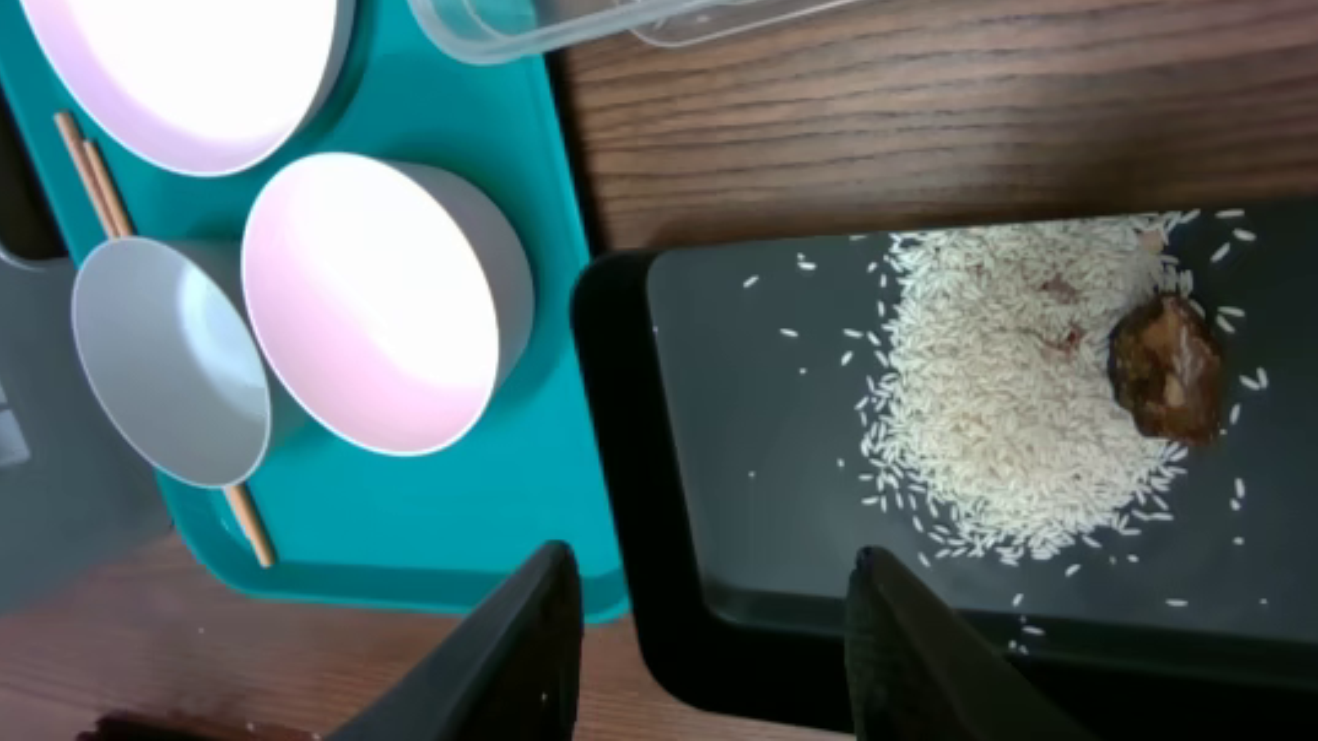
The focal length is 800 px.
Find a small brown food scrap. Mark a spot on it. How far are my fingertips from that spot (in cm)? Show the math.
Where the fingertips would meet: pixel (708, 589), depth ~ 9.5 cm
Small brown food scrap: pixel (1167, 361), depth ~ 23.1 cm
Forward = object depth - fingertip depth = 23.1 - 9.5 = 13.6 cm
Right of the fingertips ~ 13.3 cm
Down from the fingertips ~ -1.6 cm
Straight-line distance = sqrt(forward**2 + right**2 + down**2) = sqrt(13.6**2 + 13.3**2 + (-1.6)**2) = 19.1 cm
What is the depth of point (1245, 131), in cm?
22.9
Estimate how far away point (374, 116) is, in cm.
33.3
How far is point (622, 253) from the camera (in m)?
0.28
